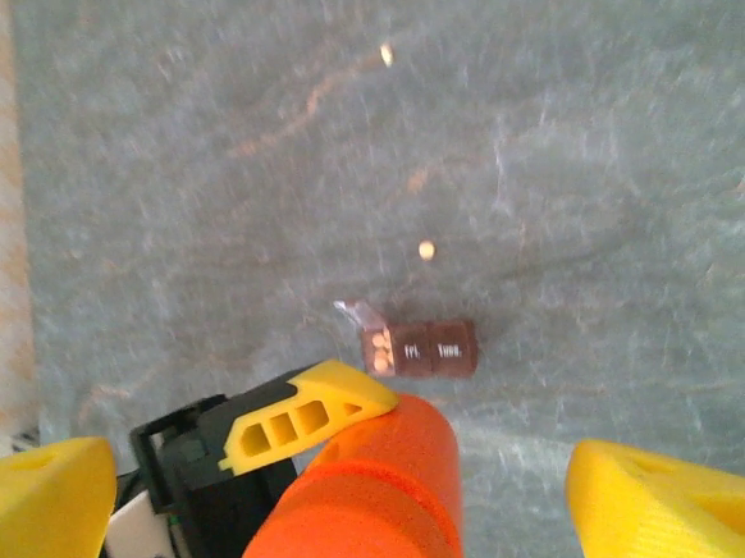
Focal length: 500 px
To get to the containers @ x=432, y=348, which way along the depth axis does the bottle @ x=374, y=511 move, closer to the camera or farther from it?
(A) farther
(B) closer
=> (A) farther
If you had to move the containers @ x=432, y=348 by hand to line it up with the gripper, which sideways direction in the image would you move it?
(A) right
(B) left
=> (B) left
